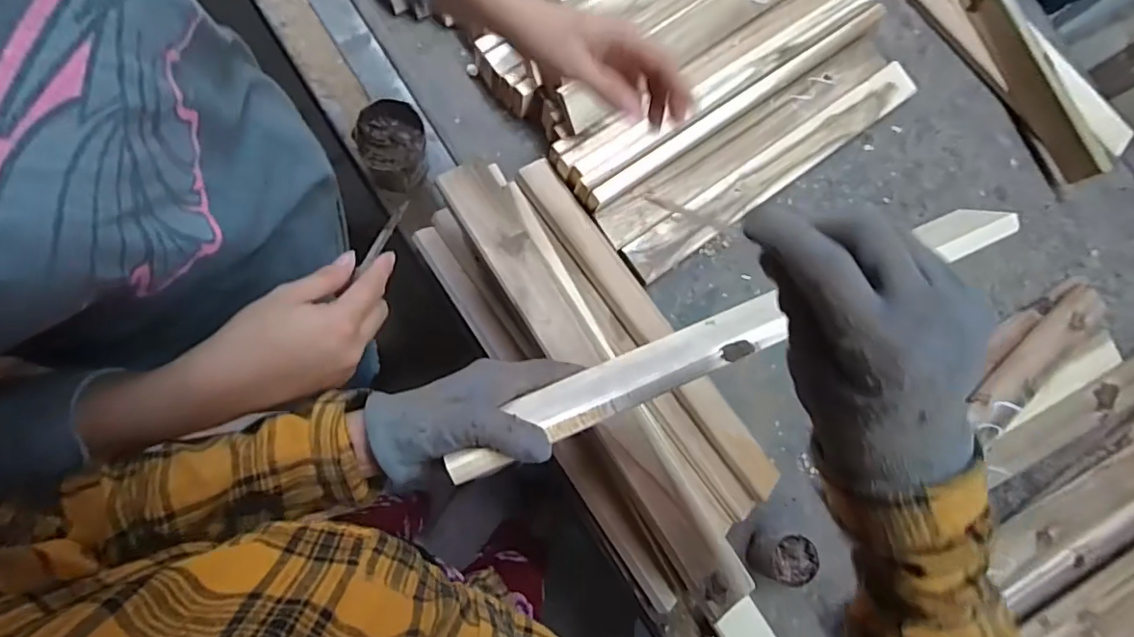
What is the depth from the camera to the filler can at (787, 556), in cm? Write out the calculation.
Edge pixels: (745, 559), (819, 559)
True span across the line of sight ≈ 8.1 cm
Span in the image = 819 - 745 = 74 px
Focal length ≈ 570 px
Distance from the camera = focal length × true span / span in the image = 570 × 8.1 / 74 = 62.4 cm
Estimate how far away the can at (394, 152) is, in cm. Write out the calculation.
Edge pixels: (390, 98), (391, 192)
True span across the line of sight ≈ 10.2 cm
Span in the image = √((391 - 390)² + (192 - 98)²) = 94 px
Distance from the camera = focal length × true span / span in the image = 570 × 10.2 / 94 = 61.9 cm
